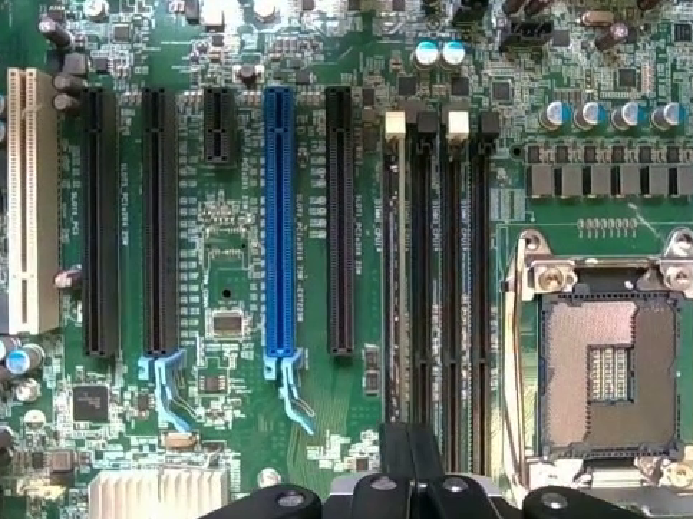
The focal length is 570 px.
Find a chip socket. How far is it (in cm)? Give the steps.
Location: (609, 399)
Opposite edges: (609, 296), (609, 456)
Size in the image = 456 − 296 = 160 px
True size ≈ 5.7 cm
Depth = focal length × true size / size in the image = 570 × 5.7 / 160 = 20.3 cm
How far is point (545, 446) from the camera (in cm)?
20.0
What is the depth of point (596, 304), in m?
0.20
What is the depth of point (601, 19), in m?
0.20
